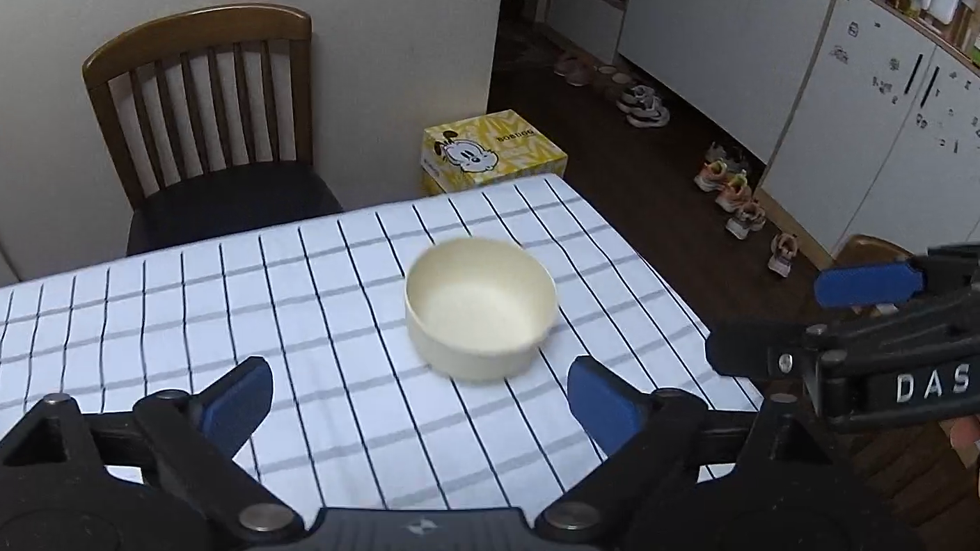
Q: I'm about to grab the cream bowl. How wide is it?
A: It measures about 11.3 centimeters.
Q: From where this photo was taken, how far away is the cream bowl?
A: Its depth is about 43.6 centimeters.
